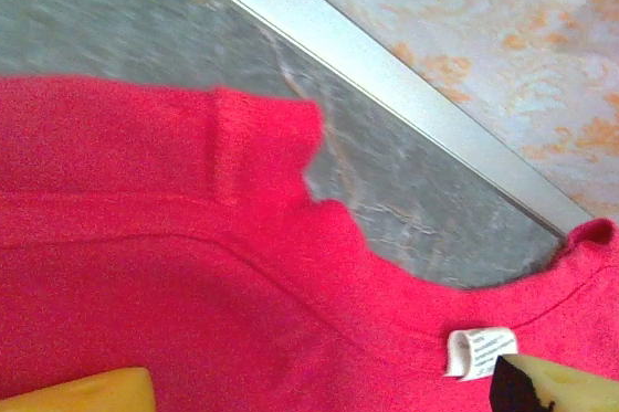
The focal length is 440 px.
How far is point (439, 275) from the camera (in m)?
0.152
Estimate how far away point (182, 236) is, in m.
0.098
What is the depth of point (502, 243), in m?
0.173
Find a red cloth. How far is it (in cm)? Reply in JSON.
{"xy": [188, 315], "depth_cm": 9.9}
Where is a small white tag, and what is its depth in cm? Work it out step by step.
Location: (479, 350)
Endpoints: (478, 329), (483, 377)
Apparent size = sqrt((483 - 478)**2 + (377 - 329)**2) = 48 px
True size ~ 1.7 cm
Distance = focal length * true size / apparent size = 440 * 1.7 / 48 = 15.6 cm
